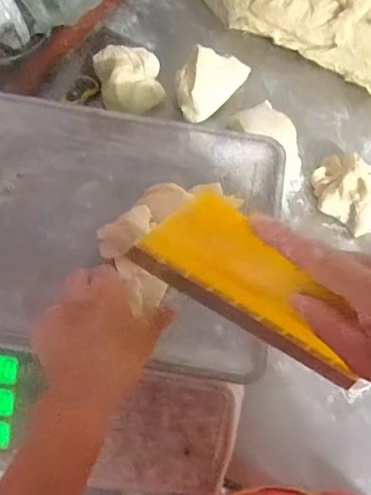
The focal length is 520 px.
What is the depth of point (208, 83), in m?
0.606
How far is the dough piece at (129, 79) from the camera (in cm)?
62.9
